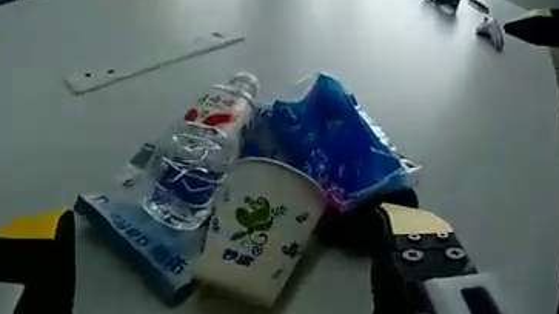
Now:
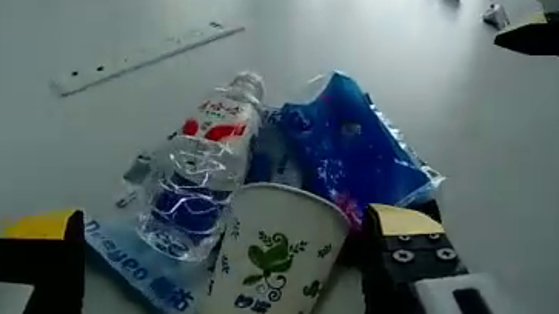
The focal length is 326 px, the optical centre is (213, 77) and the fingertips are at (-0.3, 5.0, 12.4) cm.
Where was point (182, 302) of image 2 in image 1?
[178, 266]
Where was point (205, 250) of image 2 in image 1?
[199, 219]
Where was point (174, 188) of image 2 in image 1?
[176, 165]
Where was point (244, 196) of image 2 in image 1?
[234, 170]
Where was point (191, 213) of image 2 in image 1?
[189, 190]
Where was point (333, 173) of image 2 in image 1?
[318, 163]
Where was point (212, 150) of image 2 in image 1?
[210, 134]
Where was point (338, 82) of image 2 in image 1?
[323, 82]
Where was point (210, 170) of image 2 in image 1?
[207, 148]
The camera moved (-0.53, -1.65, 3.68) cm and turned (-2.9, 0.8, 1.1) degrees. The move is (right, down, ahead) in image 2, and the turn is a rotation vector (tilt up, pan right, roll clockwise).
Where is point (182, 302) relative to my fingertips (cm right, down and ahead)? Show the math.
Match in image 1: (178, 266)
Lens distortion: too large to triangulate
Depth ≈ 16.1 cm
Right of the camera ≈ -1.9 cm
Down from the camera ≈ 13.6 cm
From the fingertips = (right, down, depth) − fingertips = (-1.9, 13.6, 16.1) − (-0.3, 5.0, 12.4) = (-1.6, 8.6, 3.7) cm
Is that point where the fingertips would close? no
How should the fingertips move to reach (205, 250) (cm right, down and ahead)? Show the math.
Match in image 1: (199, 219)
Lens distortion: too large to triangulate
Depth ≈ 18.2 cm
Right of the camera ≈ -0.5 cm
Down from the camera ≈ 10.8 cm
From the fingertips = (right, down, depth) − fingertips = (-0.5, 10.8, 18.2) − (-0.3, 5.0, 12.4) = (-0.2, 5.8, 5.8) cm
Is that point where the fingertips would close? no
